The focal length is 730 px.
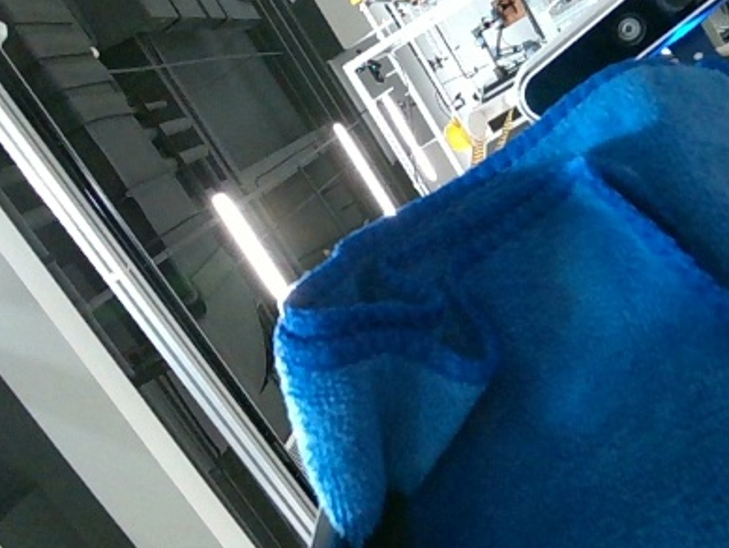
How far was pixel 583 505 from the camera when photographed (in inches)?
5.49

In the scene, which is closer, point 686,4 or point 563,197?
point 563,197

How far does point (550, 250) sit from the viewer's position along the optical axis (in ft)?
0.504

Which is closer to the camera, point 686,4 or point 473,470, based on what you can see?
point 473,470

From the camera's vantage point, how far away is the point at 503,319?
15.3 cm

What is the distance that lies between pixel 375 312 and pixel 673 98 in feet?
0.266

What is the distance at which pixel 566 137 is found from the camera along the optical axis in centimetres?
15.7

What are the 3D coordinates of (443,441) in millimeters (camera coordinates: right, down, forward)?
(16, 34, 146)

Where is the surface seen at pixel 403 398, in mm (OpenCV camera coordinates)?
(8, 24, 142)

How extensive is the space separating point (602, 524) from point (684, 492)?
17mm

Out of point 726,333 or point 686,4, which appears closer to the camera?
point 726,333

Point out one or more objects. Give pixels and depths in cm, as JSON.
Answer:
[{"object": "towel", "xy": [651, 378], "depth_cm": 14.1}]

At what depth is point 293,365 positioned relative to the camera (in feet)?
0.447

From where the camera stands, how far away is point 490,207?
15.6 centimetres

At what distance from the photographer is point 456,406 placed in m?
0.145

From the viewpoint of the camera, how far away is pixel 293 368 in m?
0.137

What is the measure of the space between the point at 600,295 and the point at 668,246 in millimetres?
17

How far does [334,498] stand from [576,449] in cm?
4.9
